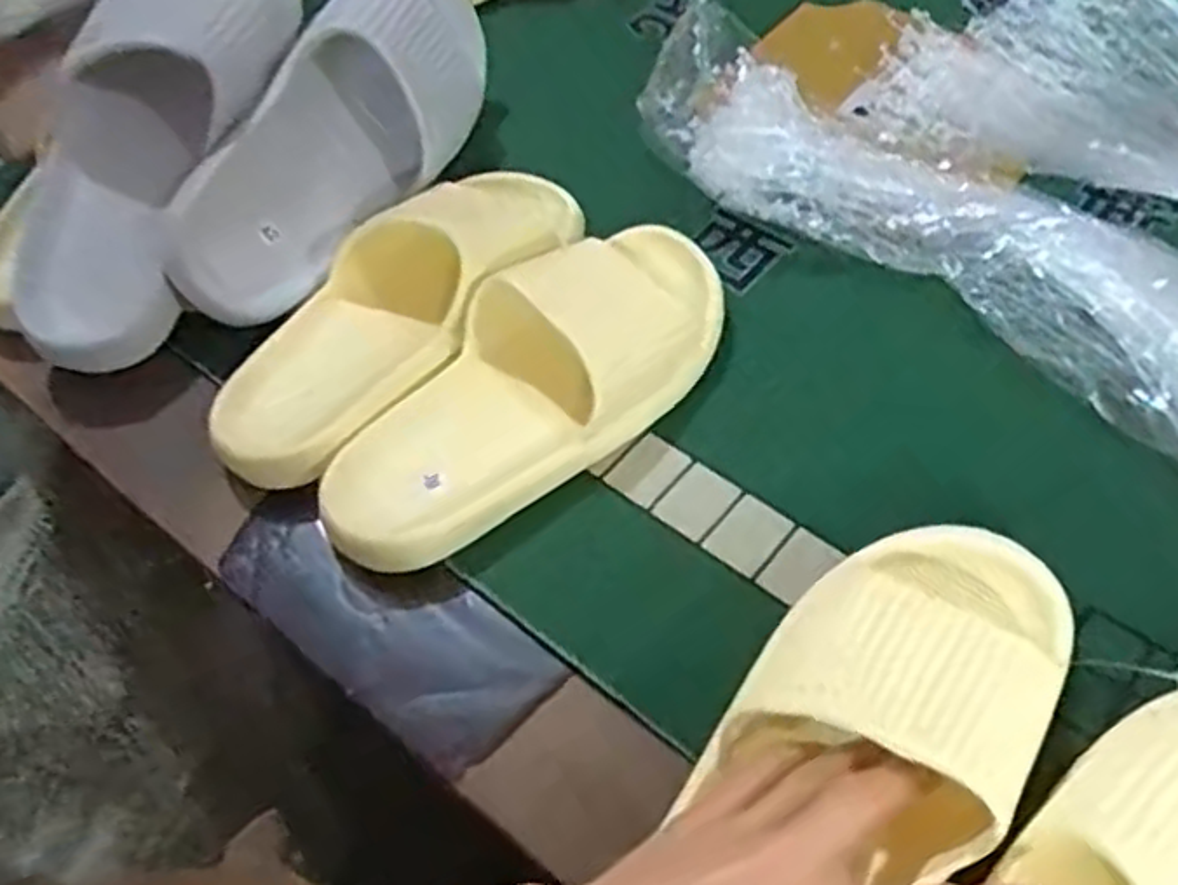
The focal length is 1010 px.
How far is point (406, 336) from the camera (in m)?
0.505
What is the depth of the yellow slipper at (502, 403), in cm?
50.9
